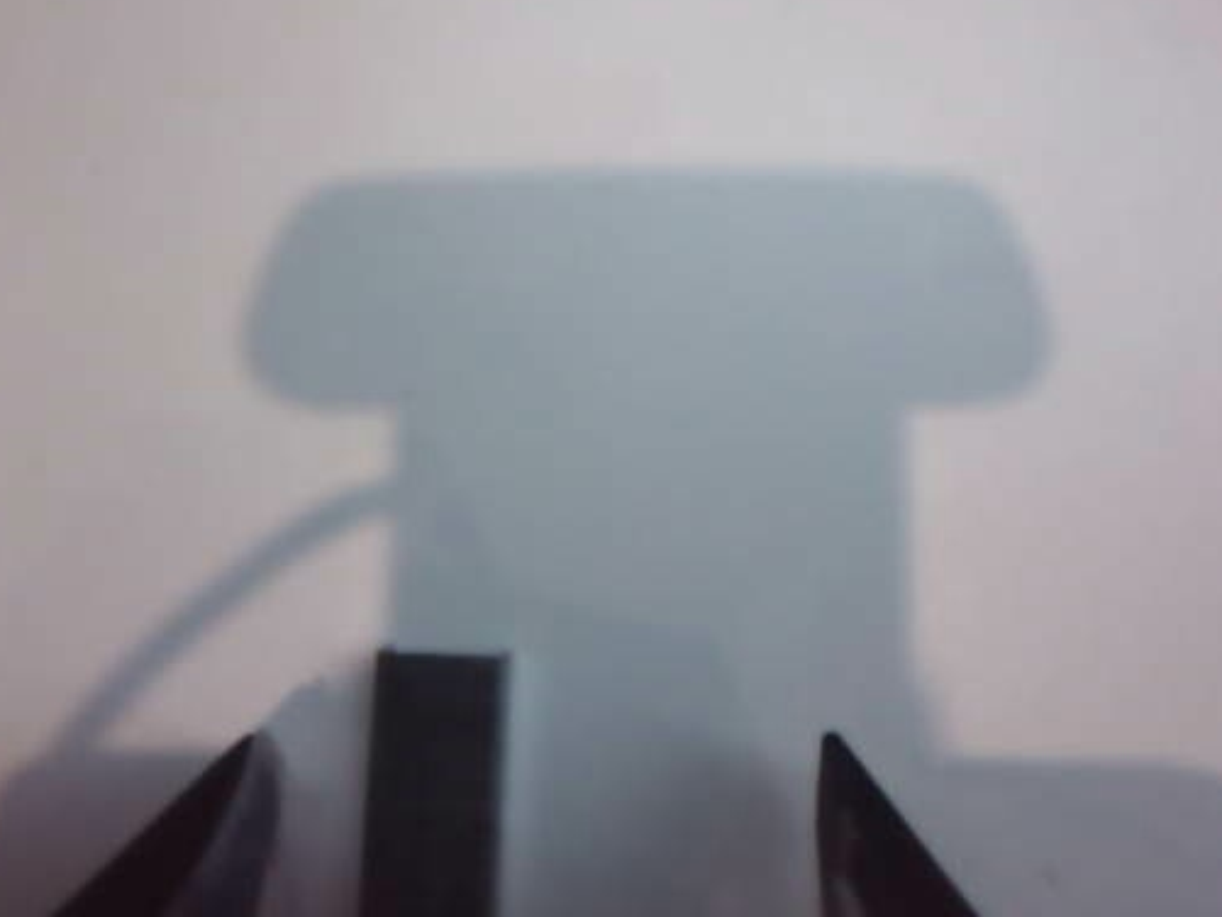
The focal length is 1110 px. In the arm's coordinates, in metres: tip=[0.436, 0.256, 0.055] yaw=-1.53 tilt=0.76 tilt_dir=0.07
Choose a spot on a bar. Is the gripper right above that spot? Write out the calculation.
Bar: pixel (435, 784)
Spot straight below the gripper: (558, 738)
Error right in the image ≈ -0.010 m
Error up in the image ≈ -0.004 m
Image right, in the arm's axes = (cos(yaw), sin(yaw)) = (cos(-1.53), sin(-1.53)) = (0.041, -0.999)
Image up, in the arm's axes = (-sin(yaw), cos(yaw)) = (0.999, 0.041)
Move = error right · image right + error up · image up = -0.010 · (0.041, -0.999) + (-0.004) · (0.999, 0.041) = (-0.004, 0.010) m
New position = tip + move = (0.436, 0.256) + (-0.004, 0.010) = (0.432, 0.266) m
Distance to move = √((-0.004)² + 0.010²) = 0.011 m
Lined up (within 0.02 m)? 0.011 < 0.02, so yes
